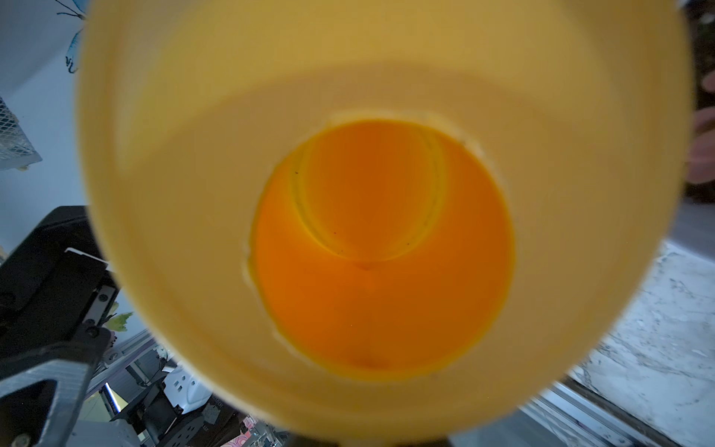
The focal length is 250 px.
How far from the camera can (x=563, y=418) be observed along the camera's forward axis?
0.328 m

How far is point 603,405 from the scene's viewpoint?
293 millimetres

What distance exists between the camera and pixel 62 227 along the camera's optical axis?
0.163m

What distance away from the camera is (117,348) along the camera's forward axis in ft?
1.809

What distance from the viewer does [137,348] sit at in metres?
0.574

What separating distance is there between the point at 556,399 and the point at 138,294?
1.477 feet

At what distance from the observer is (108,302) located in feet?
0.570

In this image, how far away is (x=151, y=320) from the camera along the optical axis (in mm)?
79

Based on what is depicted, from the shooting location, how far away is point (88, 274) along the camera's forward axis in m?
0.172

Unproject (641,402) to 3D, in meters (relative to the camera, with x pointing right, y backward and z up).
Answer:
(0.302, -0.266, -0.179)

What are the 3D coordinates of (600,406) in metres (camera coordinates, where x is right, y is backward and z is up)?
(0.286, -0.295, -0.203)

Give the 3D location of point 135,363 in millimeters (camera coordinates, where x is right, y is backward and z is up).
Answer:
(-517, -580, -306)

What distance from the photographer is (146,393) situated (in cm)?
35.7
